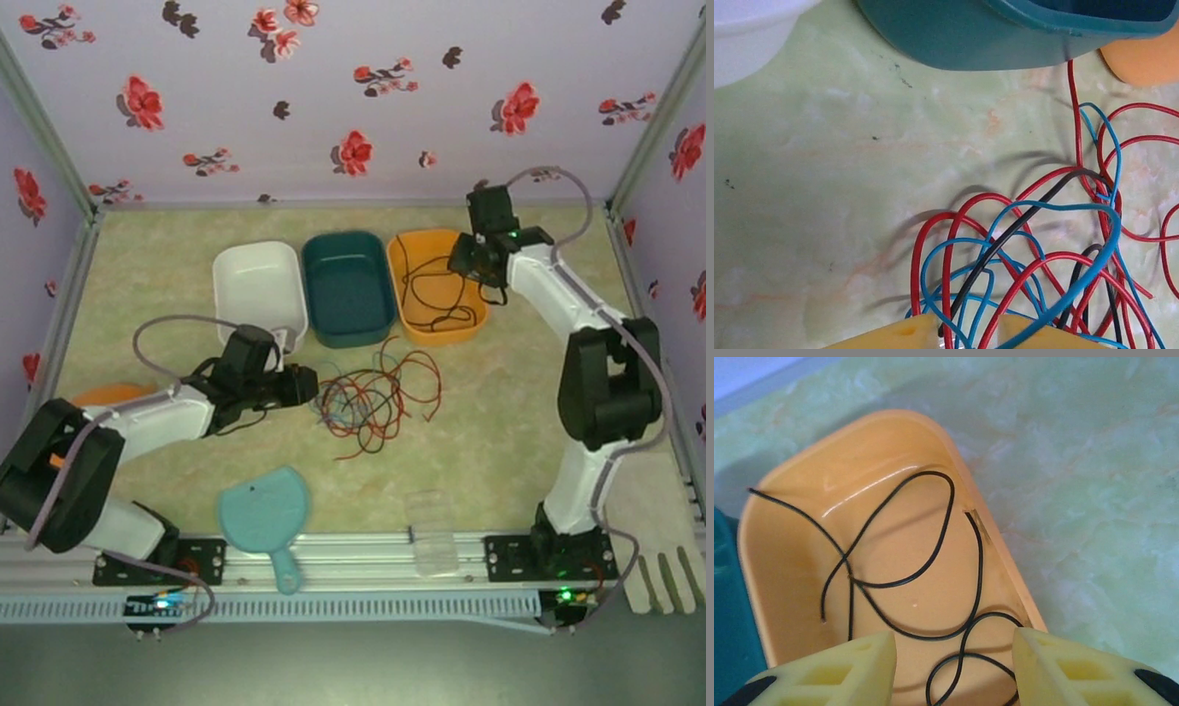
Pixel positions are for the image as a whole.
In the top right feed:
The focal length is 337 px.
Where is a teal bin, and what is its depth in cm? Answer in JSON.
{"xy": [1015, 34], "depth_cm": 11.4}
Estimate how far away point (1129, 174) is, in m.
0.244
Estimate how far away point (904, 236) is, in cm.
14.0
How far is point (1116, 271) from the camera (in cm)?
22.0
